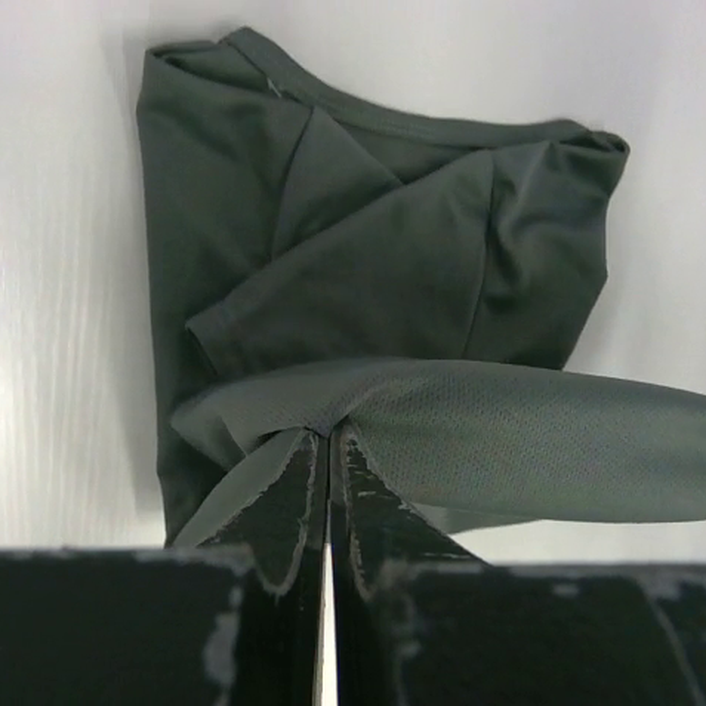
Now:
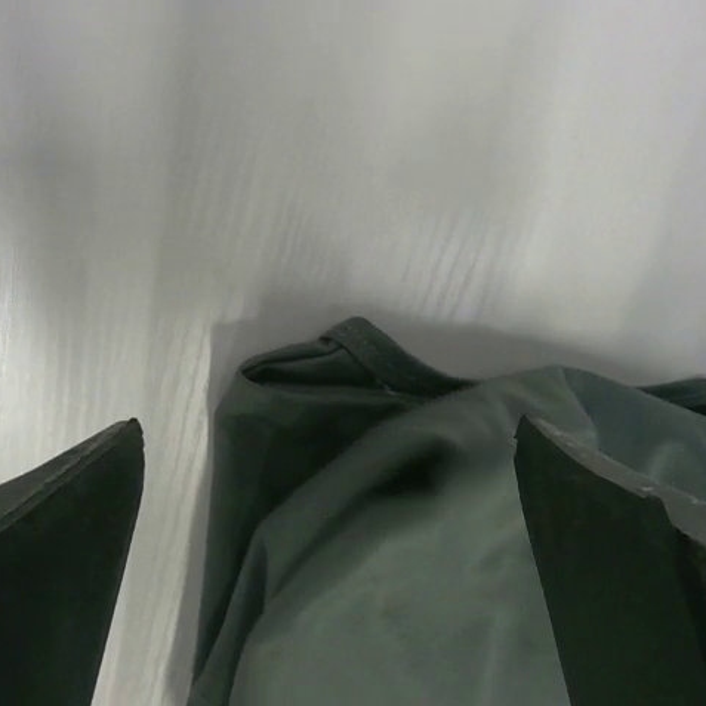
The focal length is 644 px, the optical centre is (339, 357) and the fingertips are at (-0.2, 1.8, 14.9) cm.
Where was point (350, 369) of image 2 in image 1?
[244, 66]
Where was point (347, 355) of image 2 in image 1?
[241, 55]
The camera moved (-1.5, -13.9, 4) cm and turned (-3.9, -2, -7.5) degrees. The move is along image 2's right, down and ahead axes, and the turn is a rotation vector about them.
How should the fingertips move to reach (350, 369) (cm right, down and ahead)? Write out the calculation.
Match in image 1: (244, 66)
Lens distortion: small
Corrected for the turn = (244, 66) rotated by (3.9, 2, 7.5) degrees = (307, 4)
Disparity in y = 4 - 369 = -365 px
Pixels from centre = 4 - 357 = -353 px
Depth = (focal length · move down - pixels from centre · move ahead) / disparity = (644 · (-13.9) - (-353) · 4) / (-365) = (-8951.6 - (-1412)) / (-365) = -7539.6 / (-365) = 20.7 cm
Right of the camera = (x - centre x) · depth / focal length = (350 - 339) · 20.7 / 644 = 0.4 cm
Down from the camera = (y - centre y) · depth / focal length = (369 - 357) · 20.7 / 644 = 0.4 cm
From the fingertips = (right, down, depth) - fingertips = (0.4, 0.4, 20.7) - (-0.2, 1.8, 14.9) = (0.6, -1.4, 5.8) cm
Between the fingers? no
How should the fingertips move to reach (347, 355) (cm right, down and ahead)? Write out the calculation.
Match in image 1: (241, 55)
Lens distortion: small
Corrected for the turn = (241, 55) rotated by (3.9, 2, 7.5) degrees = (305, -8)
Disparity in y = -8 - 355 = -363 px
Pixels from centre = -8 - 357 = -365 px
Depth = (focal length · move down - pixels from centre · move ahead) / disparity = (644 · (-13.9) - (-365) · 4) / (-363) = (-8951.6 - (-1460)) / (-363) = -7491.6 / (-363) = 20.6 cm
Right of the camera = (x - centre x) · depth / focal length = (347 - 339) · 20.6 / 644 = 0.3 cm
Down from the camera = (y - centre y) · depth / focal length = (355 - 357) · 20.6 / 644 = -0.1 cm
From the fingertips = (right, down, depth) - fingertips = (0.3, -0.1, 20.6) - (-0.2, 1.8, 14.9) = (0.5, -1.9, 5.7) cm
Between the fingers? no
